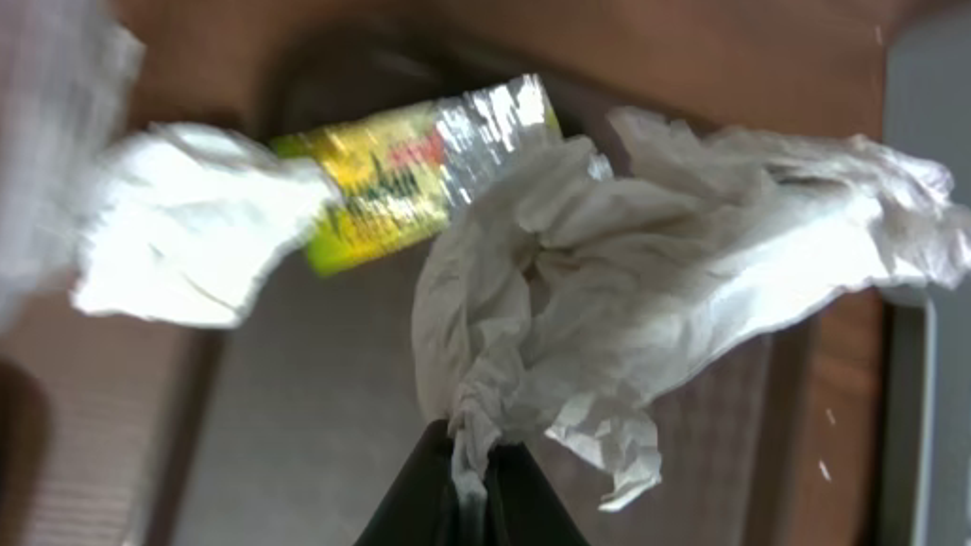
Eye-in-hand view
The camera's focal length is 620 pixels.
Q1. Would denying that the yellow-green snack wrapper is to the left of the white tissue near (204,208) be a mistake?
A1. No.

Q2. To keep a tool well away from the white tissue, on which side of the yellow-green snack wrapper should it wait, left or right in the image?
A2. Right.

